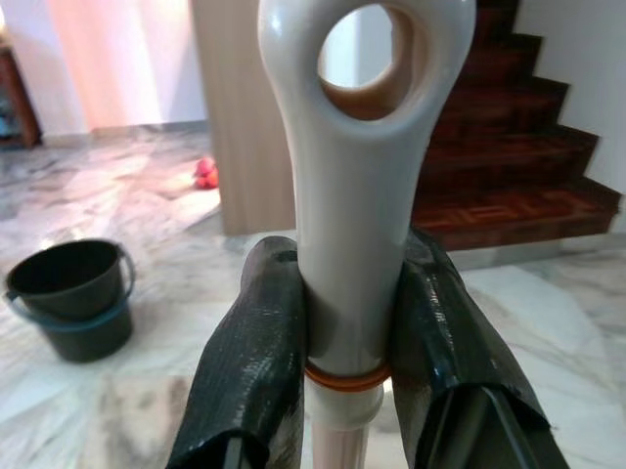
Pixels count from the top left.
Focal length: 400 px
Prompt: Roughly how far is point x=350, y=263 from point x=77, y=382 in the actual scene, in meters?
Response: approx. 1.207 m

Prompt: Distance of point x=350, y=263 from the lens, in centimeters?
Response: approx. 7.0 cm

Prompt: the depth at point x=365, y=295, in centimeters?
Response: approx. 7.5 cm

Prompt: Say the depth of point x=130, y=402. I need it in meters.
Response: approx. 0.974 m

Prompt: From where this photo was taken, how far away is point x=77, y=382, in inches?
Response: approx. 40.6 in

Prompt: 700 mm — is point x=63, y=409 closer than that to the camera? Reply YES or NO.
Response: NO

